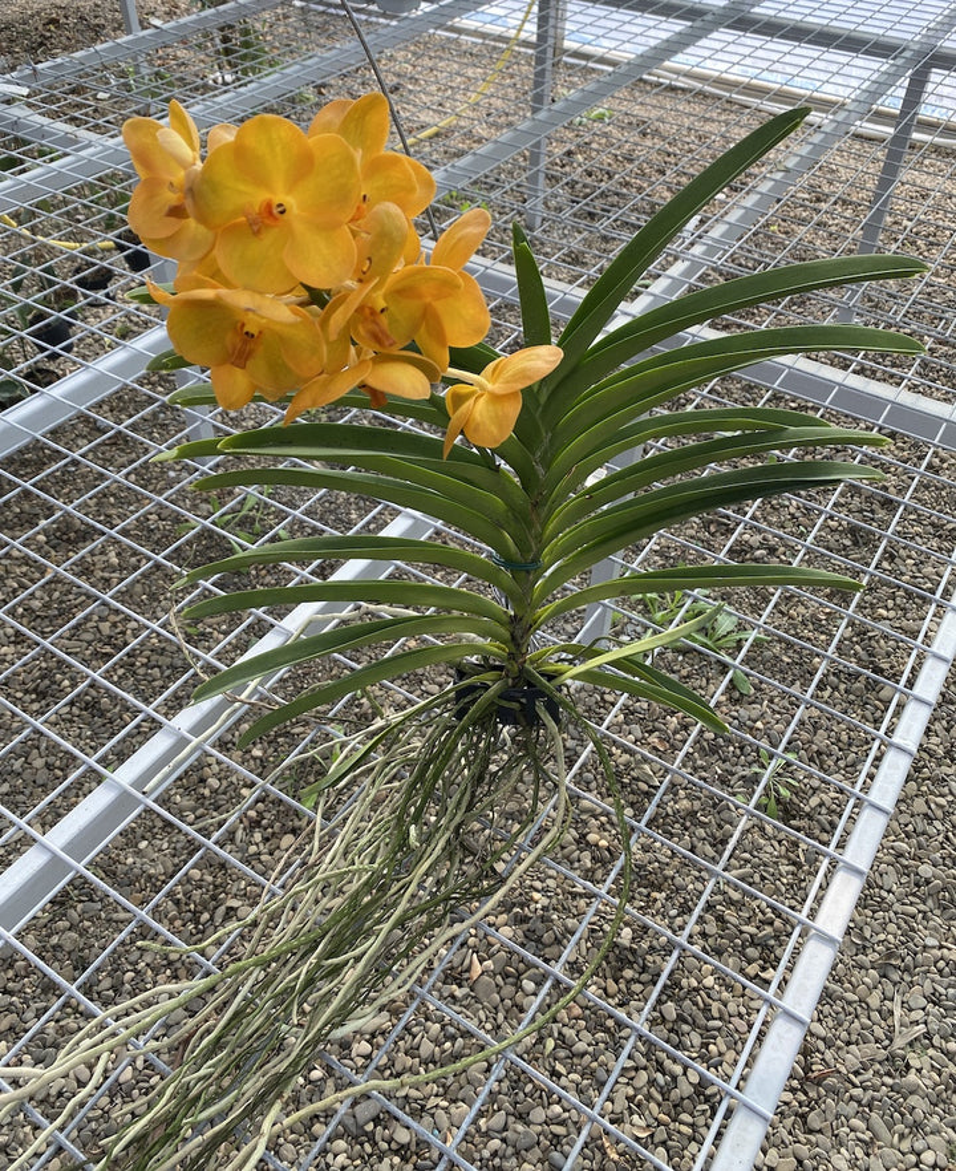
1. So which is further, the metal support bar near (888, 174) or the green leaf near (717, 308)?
the metal support bar
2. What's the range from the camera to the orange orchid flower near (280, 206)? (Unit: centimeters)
around 84.6 cm
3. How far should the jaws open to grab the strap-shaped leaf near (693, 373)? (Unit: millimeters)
around 27 mm
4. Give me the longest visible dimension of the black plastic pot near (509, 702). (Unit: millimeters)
around 79 mm
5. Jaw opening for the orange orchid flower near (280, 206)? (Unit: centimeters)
around 8.4 cm
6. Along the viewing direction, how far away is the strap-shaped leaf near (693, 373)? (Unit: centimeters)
around 103.7 cm
